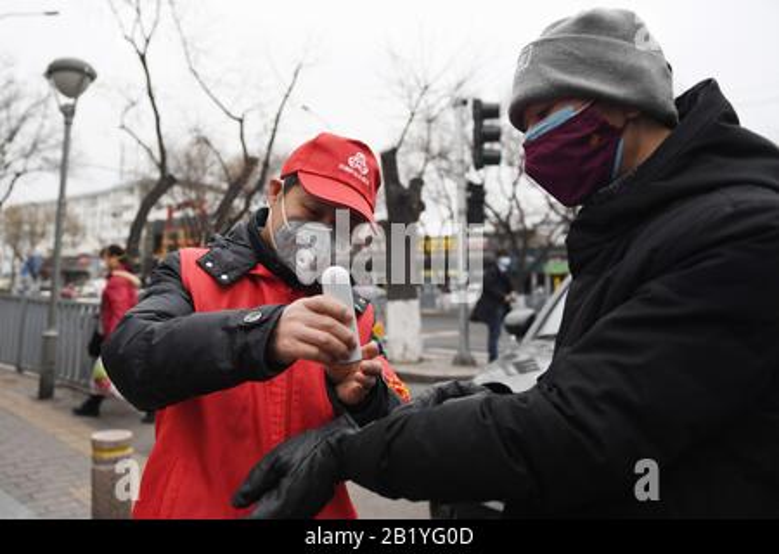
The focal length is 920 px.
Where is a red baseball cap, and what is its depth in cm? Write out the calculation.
Location: (338, 172)
Edge pixels: (295, 151), (376, 193)
Apparent span = √((376 − 295)² + (193 − 151)²) = 91 px
Real span ≈ 17.8 cm
Distance from the camera = focal length × real span / apparent span = 920 × 17.8 / 91 = 180.0 cm
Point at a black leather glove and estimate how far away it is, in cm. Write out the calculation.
Location: (296, 475)
Edge pixels: (250, 516), (355, 425)
Apparent span = √((355 − 250)² + (516 − 425)²) = 139 px
Real span ≈ 21.6 cm
Distance from the camera = focal length × real span / apparent span = 920 × 21.6 / 139 = 143.0 cm
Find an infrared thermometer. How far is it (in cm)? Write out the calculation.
Location: (343, 295)
Edge pixels: (333, 265), (359, 360)
Apparent span = √((359 − 333)² + (360 − 265)²) = 98 px
Real span ≈ 14.8 cm
Distance from the camera = focal length × real span / apparent span = 920 × 14.8 / 98 = 138.9 cm
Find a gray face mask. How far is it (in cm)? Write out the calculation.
Location: (303, 246)
Edge pixels: (283, 191), (322, 272)
Apparent span = √((322 − 283)² + (272 − 191)²) = 90 px
Real span ≈ 17.1 cm
Distance from the camera = focal length × real span / apparent span = 920 × 17.1 / 90 = 174.8 cm
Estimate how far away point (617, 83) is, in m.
1.41
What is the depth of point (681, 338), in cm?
121.3
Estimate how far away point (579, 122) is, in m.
1.44
